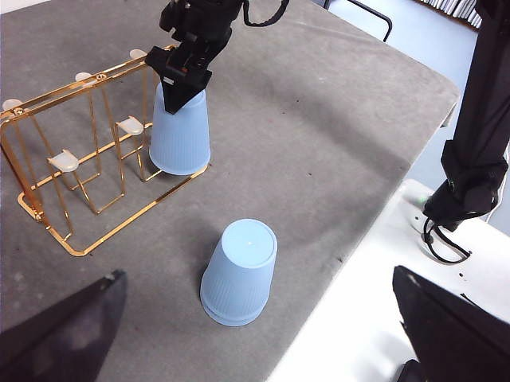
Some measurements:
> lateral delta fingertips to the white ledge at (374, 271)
16.1cm right
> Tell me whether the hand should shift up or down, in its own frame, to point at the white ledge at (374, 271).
down
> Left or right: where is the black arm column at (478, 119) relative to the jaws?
right
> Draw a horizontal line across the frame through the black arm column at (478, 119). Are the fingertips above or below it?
below
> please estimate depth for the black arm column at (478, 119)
~44.1cm
